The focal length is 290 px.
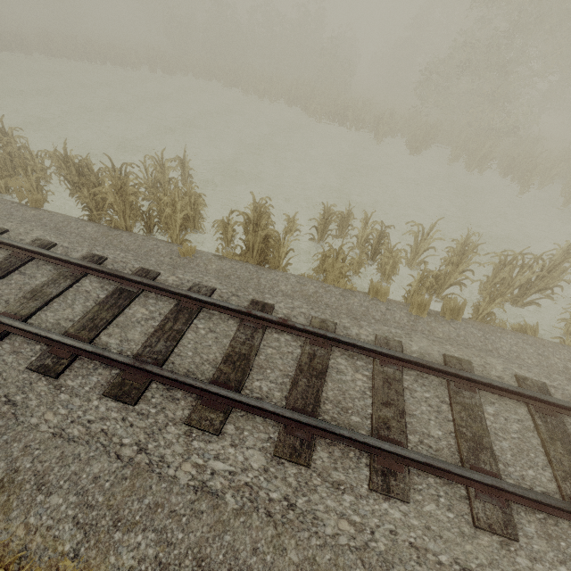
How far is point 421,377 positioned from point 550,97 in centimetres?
2467

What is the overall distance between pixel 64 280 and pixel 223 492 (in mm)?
4656

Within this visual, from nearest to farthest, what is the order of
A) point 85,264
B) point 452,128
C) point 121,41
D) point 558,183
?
1. point 85,264
2. point 558,183
3. point 452,128
4. point 121,41

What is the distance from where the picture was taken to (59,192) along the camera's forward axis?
10.0m

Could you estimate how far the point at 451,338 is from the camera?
18.7 feet

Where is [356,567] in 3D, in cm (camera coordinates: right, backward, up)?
(76, -305, -302)

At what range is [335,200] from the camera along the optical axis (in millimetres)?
12141

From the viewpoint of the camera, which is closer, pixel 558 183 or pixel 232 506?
pixel 232 506

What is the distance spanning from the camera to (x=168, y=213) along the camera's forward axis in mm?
7293

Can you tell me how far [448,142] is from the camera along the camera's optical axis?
20.0 meters

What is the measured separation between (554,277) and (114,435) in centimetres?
1041

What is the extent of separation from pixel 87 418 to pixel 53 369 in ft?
3.15

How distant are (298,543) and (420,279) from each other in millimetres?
5371

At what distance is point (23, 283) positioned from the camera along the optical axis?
5238mm

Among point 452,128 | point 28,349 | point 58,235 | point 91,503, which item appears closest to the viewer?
point 91,503

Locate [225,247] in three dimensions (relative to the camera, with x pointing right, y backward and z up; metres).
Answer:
(-1.84, -8.74, 1.16)

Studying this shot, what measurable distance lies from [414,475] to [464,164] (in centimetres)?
1823

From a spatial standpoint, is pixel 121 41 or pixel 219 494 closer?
pixel 219 494

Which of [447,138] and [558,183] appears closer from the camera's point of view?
[558,183]

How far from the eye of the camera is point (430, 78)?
18344 millimetres

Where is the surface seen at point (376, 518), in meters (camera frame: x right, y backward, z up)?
(1.04, -3.28, -2.68)

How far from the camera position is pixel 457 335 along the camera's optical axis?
5.77 meters
